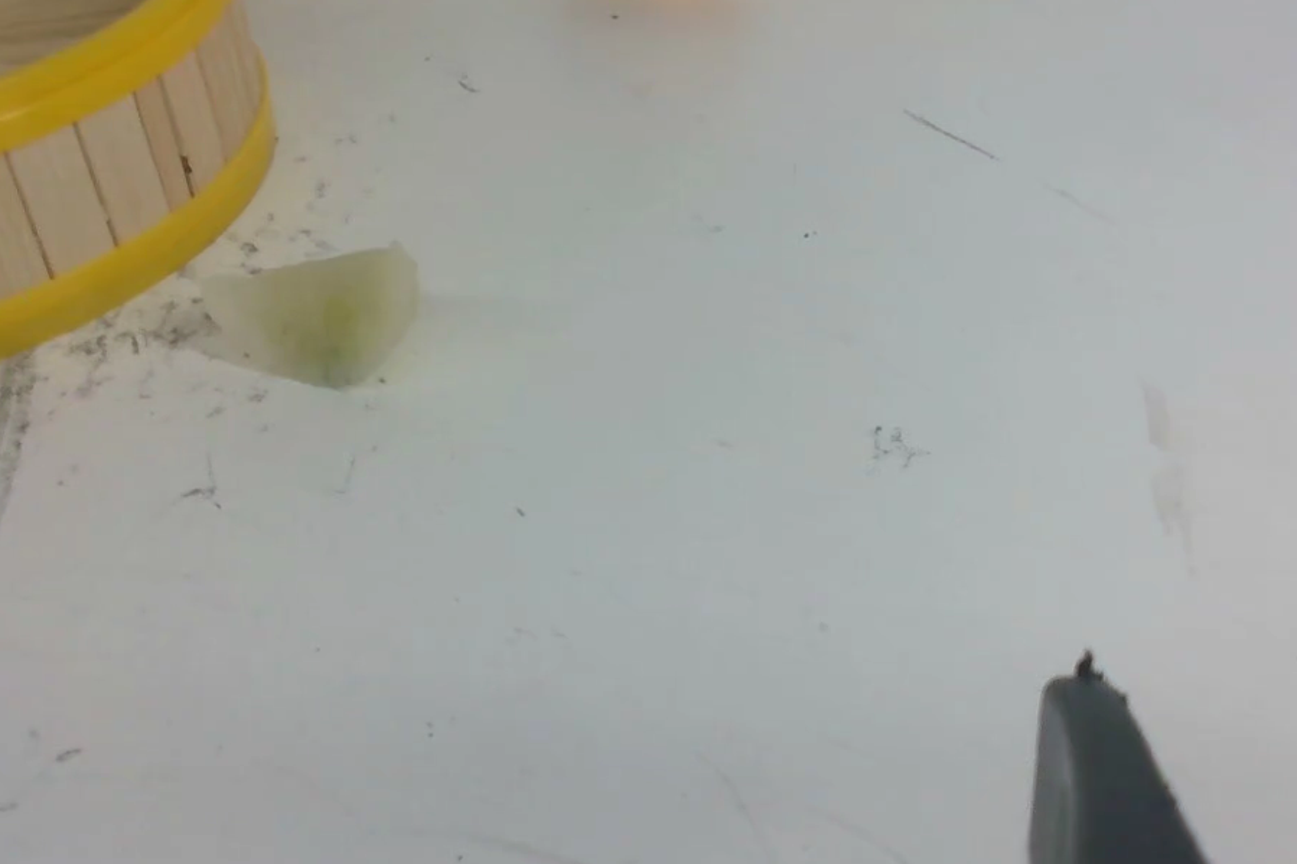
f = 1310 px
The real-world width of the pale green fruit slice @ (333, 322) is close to 32 millimetres.
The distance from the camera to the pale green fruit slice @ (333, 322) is 328 millimetres.
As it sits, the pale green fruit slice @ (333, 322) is 27 millimetres tall.
